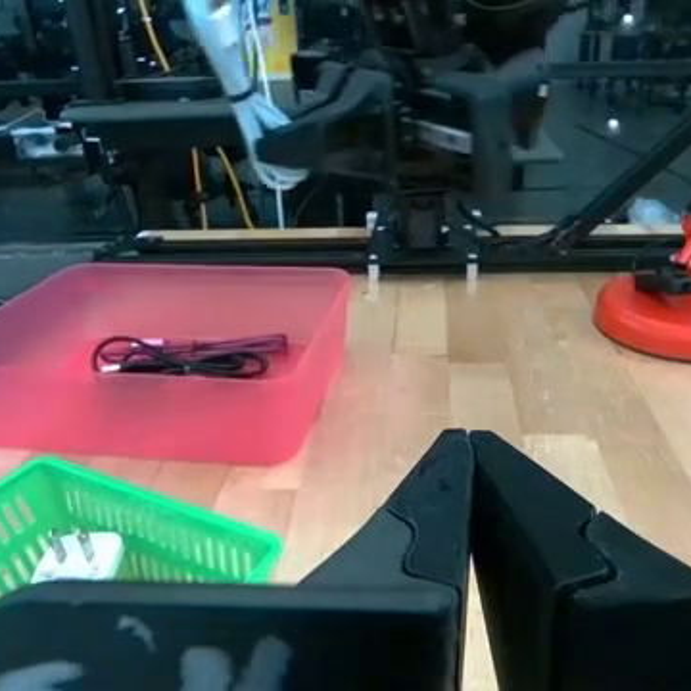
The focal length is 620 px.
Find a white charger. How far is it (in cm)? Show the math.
Position in the image: (85, 555)
Opposite edges: (43, 556), (121, 556)
Size in the image = 121 - 43 = 78 px
True size: about 3.6 cm
Depth = focal length * true size / size in the image = 620 * 3.6 / 78 = 28.6 cm
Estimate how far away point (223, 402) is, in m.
0.370
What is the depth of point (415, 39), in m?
0.359
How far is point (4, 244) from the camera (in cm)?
326.4
